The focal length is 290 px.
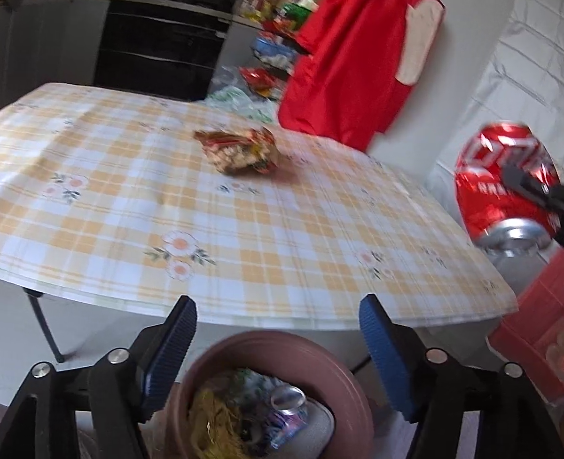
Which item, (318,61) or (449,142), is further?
(449,142)

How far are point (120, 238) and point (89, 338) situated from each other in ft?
1.719

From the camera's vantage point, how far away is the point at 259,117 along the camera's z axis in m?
1.310

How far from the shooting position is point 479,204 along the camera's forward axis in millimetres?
185

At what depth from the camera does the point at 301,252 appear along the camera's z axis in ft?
1.235

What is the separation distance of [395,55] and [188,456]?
2.992 ft

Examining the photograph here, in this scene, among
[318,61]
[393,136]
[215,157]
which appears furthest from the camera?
[393,136]

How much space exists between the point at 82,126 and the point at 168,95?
5.585ft

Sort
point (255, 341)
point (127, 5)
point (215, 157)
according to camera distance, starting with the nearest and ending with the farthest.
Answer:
point (255, 341)
point (215, 157)
point (127, 5)

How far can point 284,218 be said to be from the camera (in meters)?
0.422

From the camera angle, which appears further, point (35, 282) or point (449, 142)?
point (449, 142)

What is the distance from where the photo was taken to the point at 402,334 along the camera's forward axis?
3.53 inches

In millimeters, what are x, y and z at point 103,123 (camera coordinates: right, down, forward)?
(-333, -196, 440)

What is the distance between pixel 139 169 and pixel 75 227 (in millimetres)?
150

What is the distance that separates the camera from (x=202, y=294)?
0.267 m

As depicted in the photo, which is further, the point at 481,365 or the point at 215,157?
the point at 481,365

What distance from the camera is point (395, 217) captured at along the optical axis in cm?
58.9

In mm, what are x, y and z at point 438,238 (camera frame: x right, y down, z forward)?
(365, 22, 604)

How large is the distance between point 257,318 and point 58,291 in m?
0.196

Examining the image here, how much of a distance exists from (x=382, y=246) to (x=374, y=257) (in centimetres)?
4.6

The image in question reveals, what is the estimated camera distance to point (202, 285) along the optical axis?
0.274m

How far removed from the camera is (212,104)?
129.5 centimetres

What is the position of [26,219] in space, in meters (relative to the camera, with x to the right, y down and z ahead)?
(-0.282, -0.009, 0.227)
